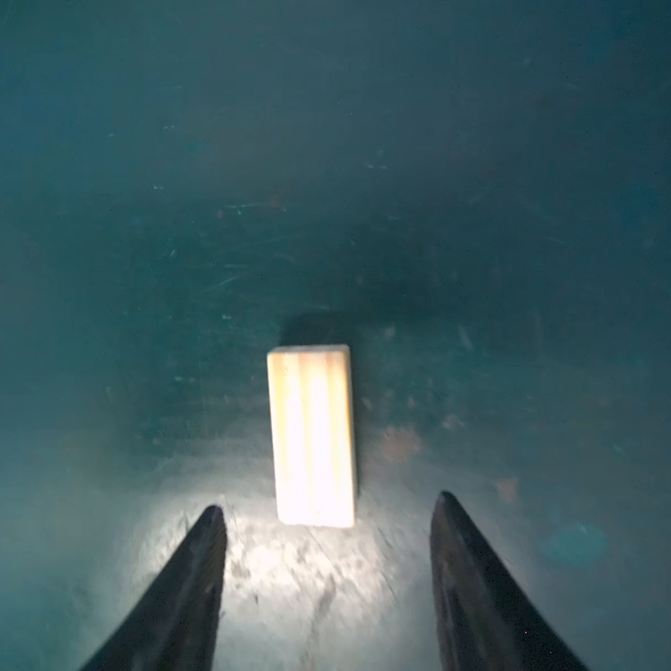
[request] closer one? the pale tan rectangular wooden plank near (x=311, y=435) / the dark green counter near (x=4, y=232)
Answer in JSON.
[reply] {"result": "pale tan rectangular wooden plank"}
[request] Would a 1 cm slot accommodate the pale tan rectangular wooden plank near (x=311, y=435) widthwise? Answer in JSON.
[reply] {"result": false}
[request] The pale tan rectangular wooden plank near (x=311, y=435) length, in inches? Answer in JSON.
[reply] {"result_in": 2.4}
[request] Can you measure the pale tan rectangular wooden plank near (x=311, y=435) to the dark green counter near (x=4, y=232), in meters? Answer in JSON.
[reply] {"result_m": 0.165}
